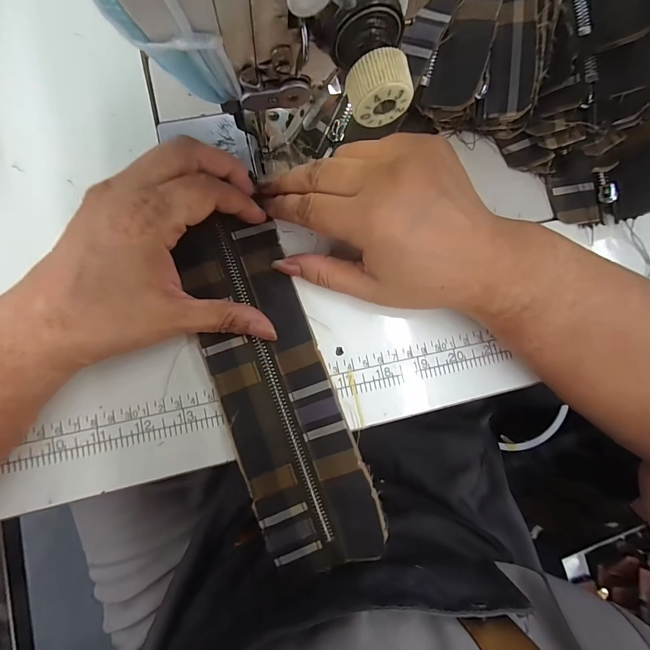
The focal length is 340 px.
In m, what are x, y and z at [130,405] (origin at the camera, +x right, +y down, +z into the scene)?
(-0.117, 0.049, 0.206)

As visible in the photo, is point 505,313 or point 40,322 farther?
point 505,313

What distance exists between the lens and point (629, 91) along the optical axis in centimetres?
21.2

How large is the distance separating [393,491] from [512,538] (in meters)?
0.137

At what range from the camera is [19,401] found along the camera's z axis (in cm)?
15.5

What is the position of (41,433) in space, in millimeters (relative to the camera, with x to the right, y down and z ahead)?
(-166, 64, 199)

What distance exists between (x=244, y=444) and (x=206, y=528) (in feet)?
0.536

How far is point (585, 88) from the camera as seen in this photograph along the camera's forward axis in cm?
22.0

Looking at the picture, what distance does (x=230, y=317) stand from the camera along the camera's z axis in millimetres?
196

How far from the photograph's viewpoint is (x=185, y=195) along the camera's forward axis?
0.553 ft

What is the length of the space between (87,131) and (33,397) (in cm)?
17.4

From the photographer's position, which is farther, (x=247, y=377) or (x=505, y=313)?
(x=247, y=377)

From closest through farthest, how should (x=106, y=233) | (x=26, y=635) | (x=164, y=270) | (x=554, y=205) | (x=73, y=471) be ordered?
(x=106, y=233), (x=164, y=270), (x=73, y=471), (x=554, y=205), (x=26, y=635)

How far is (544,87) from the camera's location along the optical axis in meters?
0.225

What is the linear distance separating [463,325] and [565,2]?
21.7 centimetres

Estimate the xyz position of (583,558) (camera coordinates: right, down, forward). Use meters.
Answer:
(0.361, 0.327, 0.475)

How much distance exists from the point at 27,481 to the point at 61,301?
0.390ft

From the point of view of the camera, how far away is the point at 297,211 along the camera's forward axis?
19.6 centimetres

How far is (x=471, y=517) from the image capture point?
0.370 meters

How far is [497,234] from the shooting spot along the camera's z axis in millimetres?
183

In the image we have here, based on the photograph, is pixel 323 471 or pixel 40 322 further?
pixel 323 471

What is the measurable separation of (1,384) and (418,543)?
1.071 feet

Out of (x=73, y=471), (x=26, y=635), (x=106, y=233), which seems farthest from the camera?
(x=26, y=635)
